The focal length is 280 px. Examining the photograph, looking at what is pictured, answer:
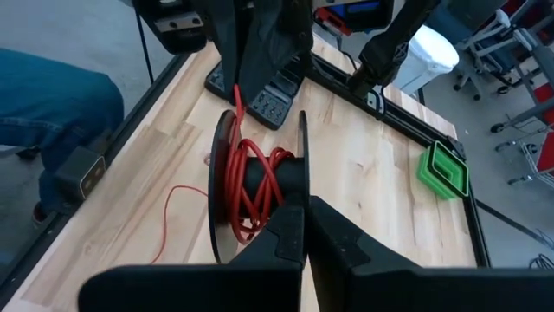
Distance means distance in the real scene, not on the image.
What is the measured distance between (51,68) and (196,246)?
0.405 metres

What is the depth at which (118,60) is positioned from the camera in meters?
1.372

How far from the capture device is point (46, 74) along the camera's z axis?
0.466m

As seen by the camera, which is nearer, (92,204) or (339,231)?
(339,231)

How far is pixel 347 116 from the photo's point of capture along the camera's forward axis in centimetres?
65.1

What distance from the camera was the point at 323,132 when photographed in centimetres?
58.5

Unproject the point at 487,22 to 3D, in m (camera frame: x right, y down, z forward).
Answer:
(1.897, -1.217, 2.513)

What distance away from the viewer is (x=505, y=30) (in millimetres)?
2772

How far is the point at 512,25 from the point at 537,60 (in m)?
0.467

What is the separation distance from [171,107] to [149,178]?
0.428 ft

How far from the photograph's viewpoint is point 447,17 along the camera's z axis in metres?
2.400

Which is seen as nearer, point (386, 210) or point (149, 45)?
point (386, 210)

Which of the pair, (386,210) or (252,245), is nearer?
(252,245)

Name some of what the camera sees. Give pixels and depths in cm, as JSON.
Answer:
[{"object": "red windings", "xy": [247, 187], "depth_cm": 11.9}]

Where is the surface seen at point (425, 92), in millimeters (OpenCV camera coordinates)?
(1456, -644, 2757)

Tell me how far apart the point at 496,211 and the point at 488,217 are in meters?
0.163

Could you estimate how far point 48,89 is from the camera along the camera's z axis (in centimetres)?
46.3

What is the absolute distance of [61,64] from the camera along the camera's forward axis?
1.603 feet
